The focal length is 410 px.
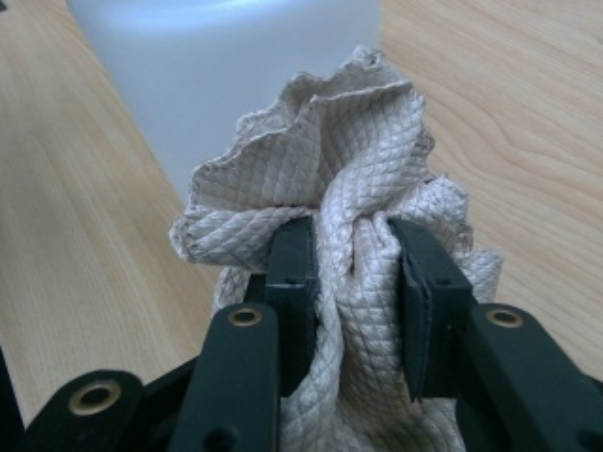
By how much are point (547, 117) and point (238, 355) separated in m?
0.22

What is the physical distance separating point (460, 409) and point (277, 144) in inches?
2.52

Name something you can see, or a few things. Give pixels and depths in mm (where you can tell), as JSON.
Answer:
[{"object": "white container", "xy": [227, 76]}, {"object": "cloth", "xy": [340, 177], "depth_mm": 99}]

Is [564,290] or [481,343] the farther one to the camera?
[564,290]

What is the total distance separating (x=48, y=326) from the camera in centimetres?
18.8

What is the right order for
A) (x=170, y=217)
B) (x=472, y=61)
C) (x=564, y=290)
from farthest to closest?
(x=472, y=61)
(x=170, y=217)
(x=564, y=290)

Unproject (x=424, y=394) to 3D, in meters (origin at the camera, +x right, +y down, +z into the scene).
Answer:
(0.023, 0.032, 0.075)

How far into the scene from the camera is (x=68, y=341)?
18.2cm

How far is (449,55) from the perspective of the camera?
0.26 m

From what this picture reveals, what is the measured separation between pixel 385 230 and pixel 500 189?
0.13 m

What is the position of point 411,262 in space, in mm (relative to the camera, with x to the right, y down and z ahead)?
(22, 7, 81)

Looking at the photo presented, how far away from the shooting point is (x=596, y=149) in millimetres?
198

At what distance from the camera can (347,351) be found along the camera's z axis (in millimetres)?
84

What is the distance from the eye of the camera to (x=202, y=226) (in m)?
0.09

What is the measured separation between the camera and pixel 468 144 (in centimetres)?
21.2

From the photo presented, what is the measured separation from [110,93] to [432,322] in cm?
28.5

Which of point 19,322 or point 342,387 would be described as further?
point 19,322

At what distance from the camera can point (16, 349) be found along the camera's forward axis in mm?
184
